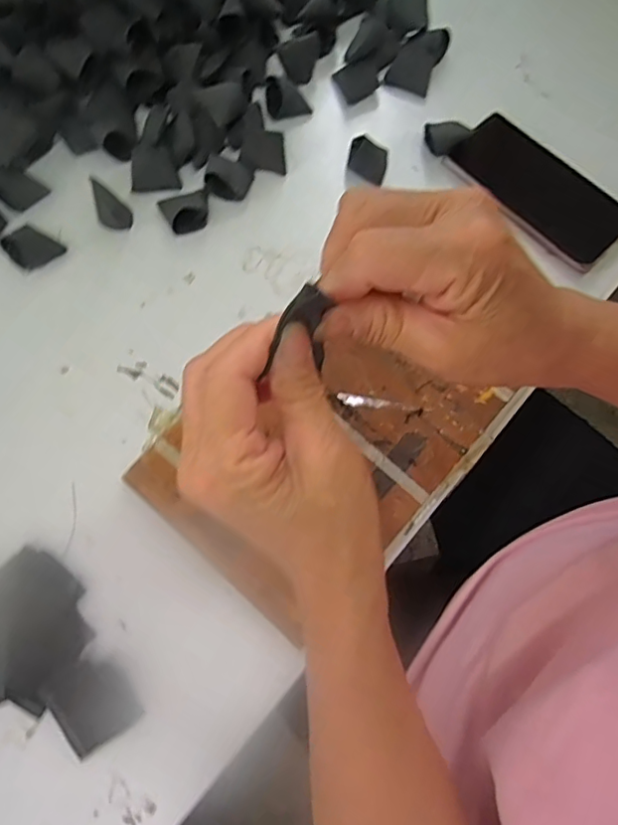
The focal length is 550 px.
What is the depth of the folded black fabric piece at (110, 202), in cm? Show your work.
Edges: (90, 183), (133, 222)
Physical size ≈ 4.9 cm
Apparent size = √((133 - 90)² + (222 - 183)²) = 58 px
Distance from the camera = focal length × physical size / apparent size = 550 × 4.9 / 58 = 46.5 cm
